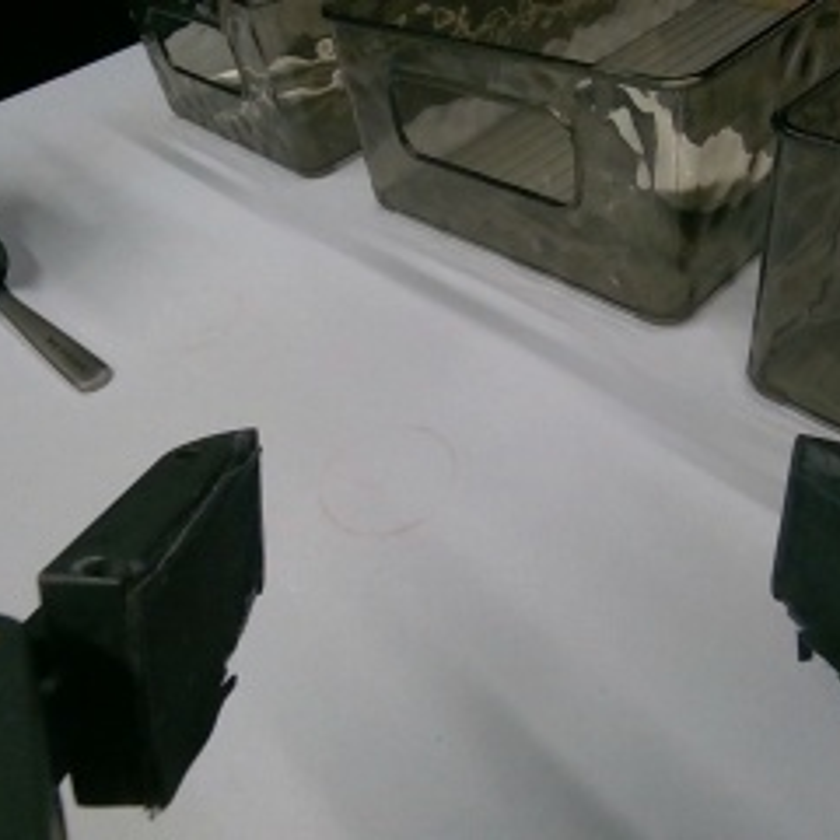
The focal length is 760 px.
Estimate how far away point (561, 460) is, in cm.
20.6
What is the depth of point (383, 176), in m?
0.300
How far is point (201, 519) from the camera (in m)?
0.076
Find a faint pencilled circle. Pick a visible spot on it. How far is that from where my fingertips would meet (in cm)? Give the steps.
Where the fingertips would meet: at (503, 464), depth ≈ 11.2 cm
Faint pencilled circle: at (390, 477), depth ≈ 21.4 cm
Ahead = object depth - fingertip depth = 21.4 - 11.2 = 10.2 cm
Right of the fingertips ≈ -2.4 cm
Down from the fingertips ≈ 1.0 cm
Total distance = √(ahead² + right² + down²) = √(10.2² + (-2.4)² + 1.0²) = 10.5 cm
